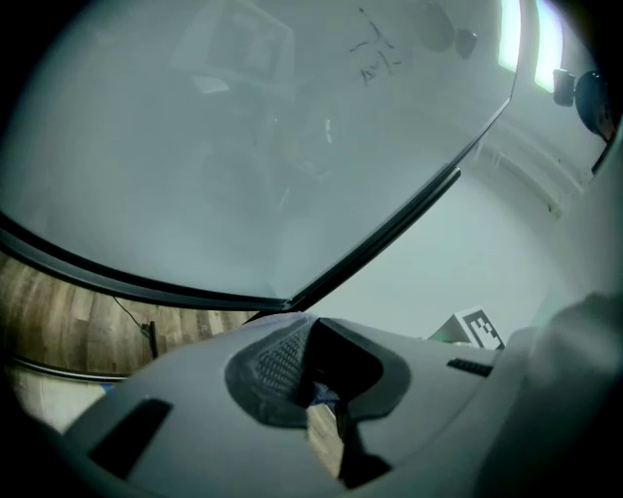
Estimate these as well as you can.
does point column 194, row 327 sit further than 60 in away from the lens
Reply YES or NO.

NO

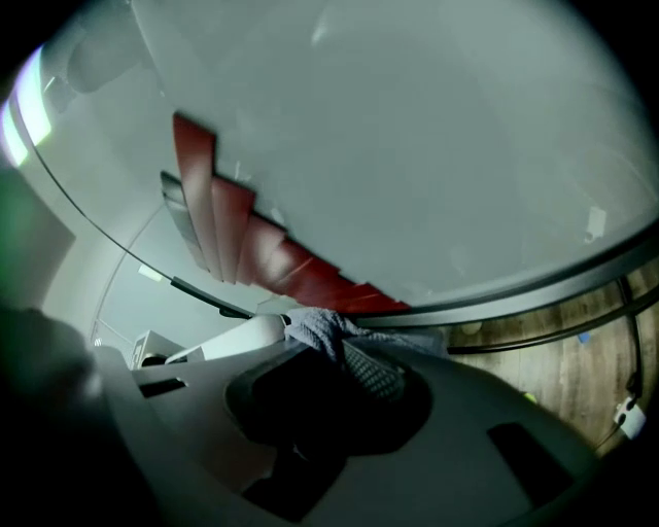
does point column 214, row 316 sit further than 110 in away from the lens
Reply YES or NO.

NO

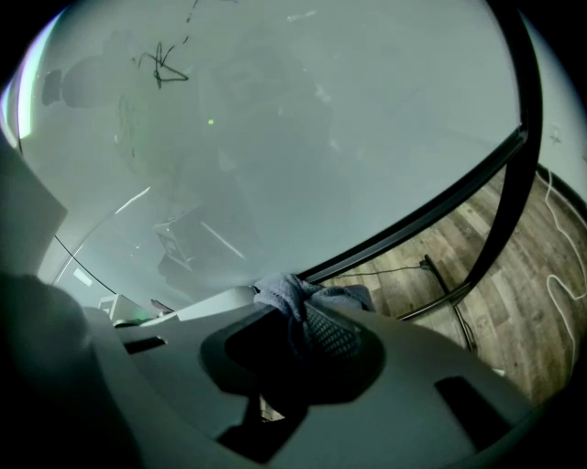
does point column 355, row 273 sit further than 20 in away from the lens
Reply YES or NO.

YES

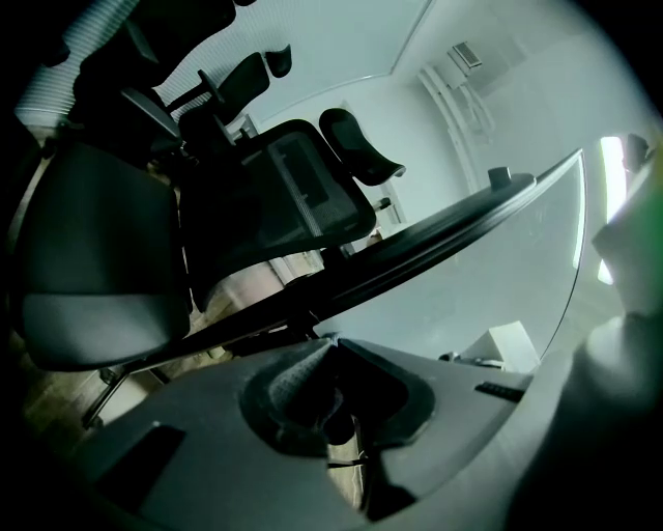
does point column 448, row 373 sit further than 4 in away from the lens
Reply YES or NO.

NO

